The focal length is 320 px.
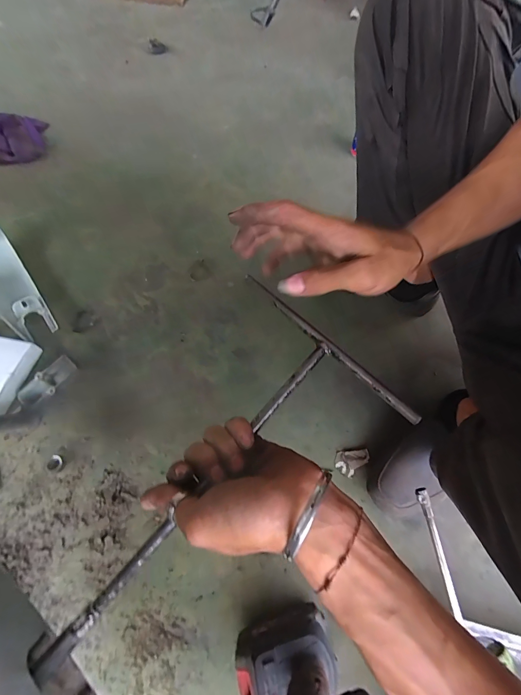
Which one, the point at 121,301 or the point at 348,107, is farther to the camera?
the point at 348,107

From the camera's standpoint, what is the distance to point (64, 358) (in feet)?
1.90

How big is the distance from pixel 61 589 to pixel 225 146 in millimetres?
1050

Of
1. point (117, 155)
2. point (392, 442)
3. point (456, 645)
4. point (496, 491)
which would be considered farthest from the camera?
point (117, 155)

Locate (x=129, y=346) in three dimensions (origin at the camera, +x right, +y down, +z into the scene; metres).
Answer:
(-0.238, -0.003, 0.597)

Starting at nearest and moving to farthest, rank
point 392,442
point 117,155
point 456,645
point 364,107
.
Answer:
point 456,645, point 364,107, point 392,442, point 117,155

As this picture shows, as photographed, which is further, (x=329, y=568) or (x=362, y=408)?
(x=362, y=408)

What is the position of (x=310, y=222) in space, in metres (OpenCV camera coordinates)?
(0.040, -0.099, 0.242)

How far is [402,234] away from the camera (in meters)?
0.27

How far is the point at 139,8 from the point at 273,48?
2.070ft

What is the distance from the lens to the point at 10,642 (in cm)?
22.5

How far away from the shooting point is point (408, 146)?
37.8cm

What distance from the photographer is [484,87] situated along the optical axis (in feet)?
1.08

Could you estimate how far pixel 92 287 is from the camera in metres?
0.67

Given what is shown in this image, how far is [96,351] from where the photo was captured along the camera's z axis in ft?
1.94

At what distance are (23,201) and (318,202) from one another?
732 millimetres

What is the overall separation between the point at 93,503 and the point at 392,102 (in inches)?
26.98

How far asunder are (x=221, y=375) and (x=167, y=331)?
13.8 centimetres

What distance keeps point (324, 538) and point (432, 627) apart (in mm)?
76

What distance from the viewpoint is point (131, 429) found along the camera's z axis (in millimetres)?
550

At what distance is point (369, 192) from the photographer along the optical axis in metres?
0.49

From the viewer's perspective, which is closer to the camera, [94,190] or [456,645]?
[456,645]

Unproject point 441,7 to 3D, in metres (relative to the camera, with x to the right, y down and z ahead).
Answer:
(0.183, -0.344, 0.297)
